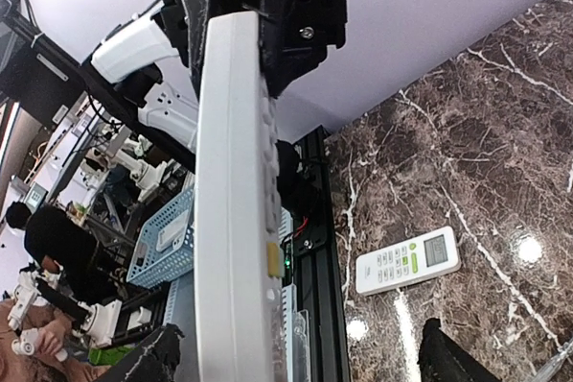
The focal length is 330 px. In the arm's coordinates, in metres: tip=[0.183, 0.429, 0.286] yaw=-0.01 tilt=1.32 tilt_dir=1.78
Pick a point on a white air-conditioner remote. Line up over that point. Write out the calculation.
White air-conditioner remote: pixel (420, 258)
Going straight down, the gripper lands at: (298, 349)
Gap right in the picture ≈ -0.029 m (measured in the arm's xy plane; from this camera angle, the point appears right of the landing spot)
Gap up in the picture ≈ 0.167 m
Picture right, in the arm's axes = (cos(yaw), sin(yaw)) = (cos(-0.01), sin(-0.01)) = (1.000, -0.010)
Picture up, in the arm's axes = (-sin(yaw), cos(yaw)) = (0.010, 1.000)
Move = gap right × picture right + gap up × picture up = -0.029 × (1.000, -0.010) + 0.167 × (0.010, 1.000) = (-0.027, 0.167) m
Goal = tip + move = (0.183, 0.429) + (-0.027, 0.167) = (0.156, 0.596) m
Length of the move = √((-0.027)² + 0.167²) = 0.169 m
Lined up to begin with (within 0.02 m)? 0.169 ≥ 0.02, so no
